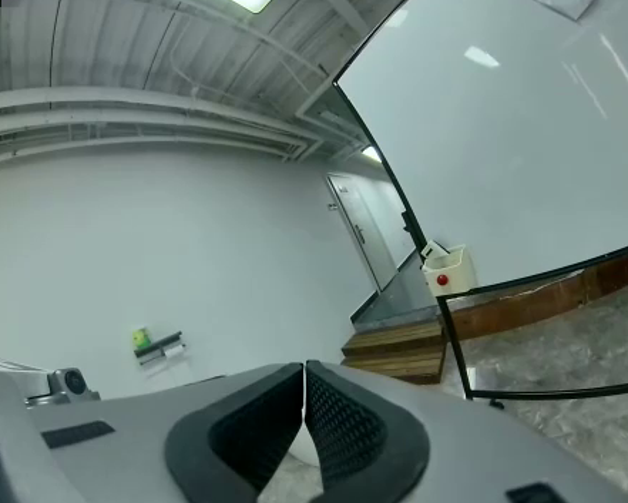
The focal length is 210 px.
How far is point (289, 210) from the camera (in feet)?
7.571

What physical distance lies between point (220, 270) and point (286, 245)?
740 millimetres

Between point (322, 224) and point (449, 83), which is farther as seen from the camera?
point (322, 224)

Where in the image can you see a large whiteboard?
(560, 131)

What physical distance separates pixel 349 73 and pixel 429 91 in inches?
11.93

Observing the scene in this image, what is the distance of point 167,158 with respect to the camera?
1500 millimetres

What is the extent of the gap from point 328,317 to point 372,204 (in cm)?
250.6

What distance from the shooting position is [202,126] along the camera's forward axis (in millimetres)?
1529

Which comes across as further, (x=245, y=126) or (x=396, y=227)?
(x=396, y=227)

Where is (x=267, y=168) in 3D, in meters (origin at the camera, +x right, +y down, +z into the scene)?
(-0.523, -0.931, 2.301)

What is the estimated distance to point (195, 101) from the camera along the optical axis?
1.267 meters

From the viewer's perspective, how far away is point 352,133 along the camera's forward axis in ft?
9.201

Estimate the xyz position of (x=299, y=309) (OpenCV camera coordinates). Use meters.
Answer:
(-0.127, 0.528, 1.902)

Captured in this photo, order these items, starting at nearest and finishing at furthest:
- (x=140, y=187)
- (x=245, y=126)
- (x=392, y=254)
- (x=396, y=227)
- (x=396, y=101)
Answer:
(x=396, y=101)
(x=140, y=187)
(x=245, y=126)
(x=392, y=254)
(x=396, y=227)

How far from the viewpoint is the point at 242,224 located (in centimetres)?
181.4

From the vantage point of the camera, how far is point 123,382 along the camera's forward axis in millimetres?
824

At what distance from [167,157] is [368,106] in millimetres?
1676

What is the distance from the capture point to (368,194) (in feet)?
12.836
